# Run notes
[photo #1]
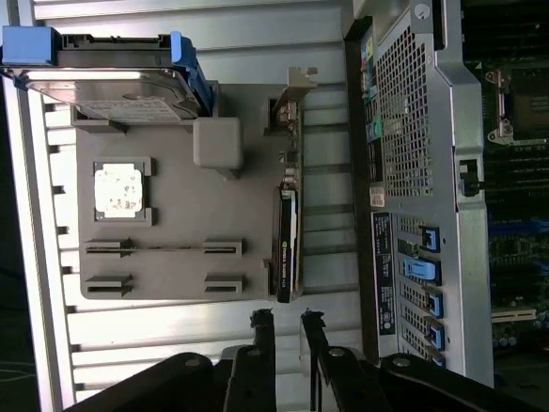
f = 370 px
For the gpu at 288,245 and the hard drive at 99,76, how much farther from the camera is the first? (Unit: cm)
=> 7.7 centimeters
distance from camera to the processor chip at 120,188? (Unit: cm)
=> 33.9 centimeters
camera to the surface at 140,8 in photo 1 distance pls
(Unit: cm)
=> 35.8 centimeters
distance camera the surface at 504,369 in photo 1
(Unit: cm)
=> 32.8 centimeters
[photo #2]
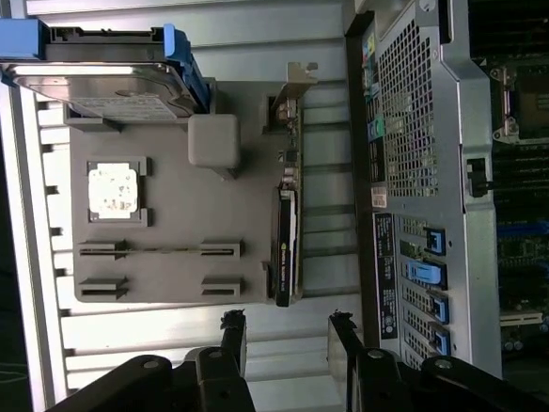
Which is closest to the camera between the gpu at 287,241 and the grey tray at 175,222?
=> the gpu
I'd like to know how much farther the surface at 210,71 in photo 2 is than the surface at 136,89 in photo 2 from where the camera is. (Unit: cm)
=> 12.5 centimeters
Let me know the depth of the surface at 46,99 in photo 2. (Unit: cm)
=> 34.7 centimeters
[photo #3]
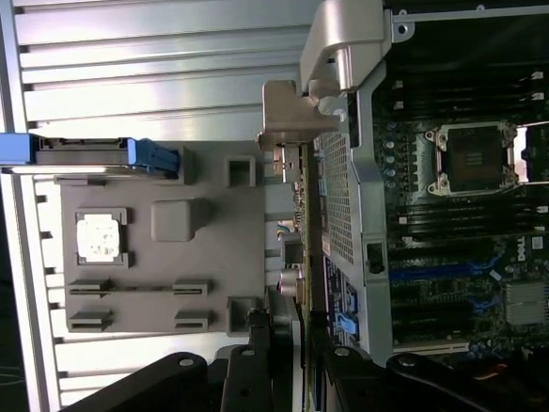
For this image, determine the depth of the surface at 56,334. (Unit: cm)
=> 40.5 centimeters
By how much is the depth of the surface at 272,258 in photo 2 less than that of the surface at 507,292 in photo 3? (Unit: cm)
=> 8.0 centimeters
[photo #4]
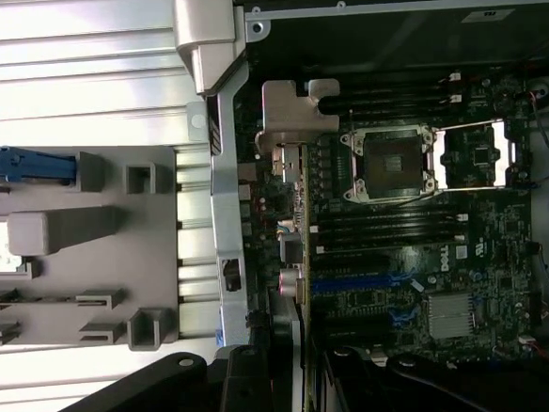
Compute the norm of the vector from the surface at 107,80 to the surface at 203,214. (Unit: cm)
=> 16.9 centimeters
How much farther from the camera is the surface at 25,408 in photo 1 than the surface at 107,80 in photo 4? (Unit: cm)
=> 83.4 centimeters
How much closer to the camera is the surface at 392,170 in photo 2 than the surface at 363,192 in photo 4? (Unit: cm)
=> 8.2 centimeters
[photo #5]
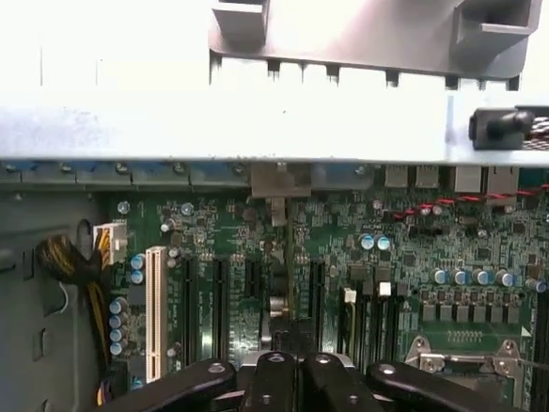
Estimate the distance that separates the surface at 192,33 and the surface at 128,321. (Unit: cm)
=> 19.6 centimeters
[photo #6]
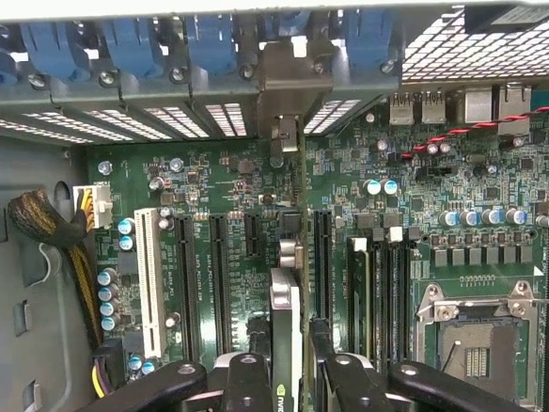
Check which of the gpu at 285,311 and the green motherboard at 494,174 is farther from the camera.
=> the green motherboard
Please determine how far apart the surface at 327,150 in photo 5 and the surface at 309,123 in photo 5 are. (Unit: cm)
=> 0.7 centimeters
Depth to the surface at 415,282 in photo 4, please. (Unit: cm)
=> 38.0 centimeters
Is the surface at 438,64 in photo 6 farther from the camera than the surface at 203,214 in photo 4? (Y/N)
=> N
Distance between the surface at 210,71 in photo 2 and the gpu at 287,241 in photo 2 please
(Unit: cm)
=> 18.5 centimeters
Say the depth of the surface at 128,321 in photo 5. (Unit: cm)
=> 23.8 centimeters
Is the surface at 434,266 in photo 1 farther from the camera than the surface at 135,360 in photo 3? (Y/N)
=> N
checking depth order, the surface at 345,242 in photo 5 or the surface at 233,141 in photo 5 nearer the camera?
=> the surface at 233,141 in photo 5
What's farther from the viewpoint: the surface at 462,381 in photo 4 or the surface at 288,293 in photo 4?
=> the surface at 288,293 in photo 4
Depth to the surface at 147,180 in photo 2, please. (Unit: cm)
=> 34.5 centimeters
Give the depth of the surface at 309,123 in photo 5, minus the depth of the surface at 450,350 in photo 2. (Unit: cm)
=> -13.1 centimeters
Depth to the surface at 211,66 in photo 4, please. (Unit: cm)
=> 22.0 centimeters
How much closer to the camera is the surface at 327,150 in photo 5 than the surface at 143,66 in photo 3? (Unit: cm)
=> 31.2 centimeters
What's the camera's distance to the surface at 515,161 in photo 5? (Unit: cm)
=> 8.5 centimeters
